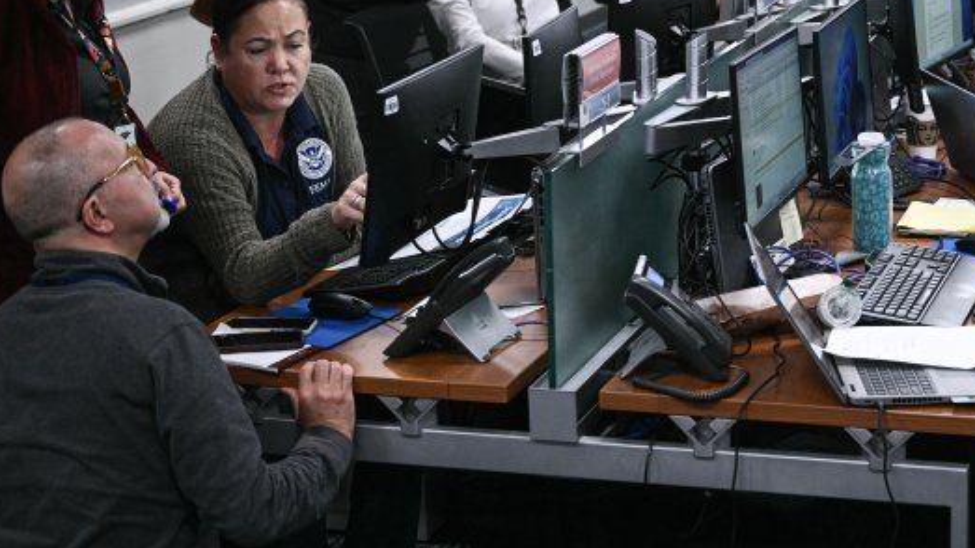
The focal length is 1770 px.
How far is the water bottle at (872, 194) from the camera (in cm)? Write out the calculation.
Endpoints: (872, 131), (872, 257)
True span ≈ 22.9 cm
Span in the image = 257 - 131 = 126 px
Depth = focal length * true span / span in the image = 1770 * 22.9 / 126 = 321.7 cm
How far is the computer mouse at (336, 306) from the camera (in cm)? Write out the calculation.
Endpoints: (308, 304), (372, 308)
True span ≈ 10.5 cm
Span in the image = sqrt((372 - 308)^2 + (308 - 304)^2) = 64 px
Depth = focal length * true span / span in the image = 1770 * 10.5 / 64 = 290.4 cm
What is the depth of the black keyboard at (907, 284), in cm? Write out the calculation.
Endpoints: (856, 282), (946, 282)
True span ≈ 15.2 cm
Span in the image = 946 - 856 = 90 px
Depth = focal length * true span / span in the image = 1770 * 15.2 / 90 = 298.9 cm
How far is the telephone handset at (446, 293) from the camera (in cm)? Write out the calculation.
Endpoints: (384, 354), (511, 243)
True span ≈ 25.8 cm
Span in the image = sqrt((511 - 384)^2 + (354 - 243)^2) = 169 px
Depth = focal length * true span / span in the image = 1770 * 25.8 / 169 = 270.2 cm
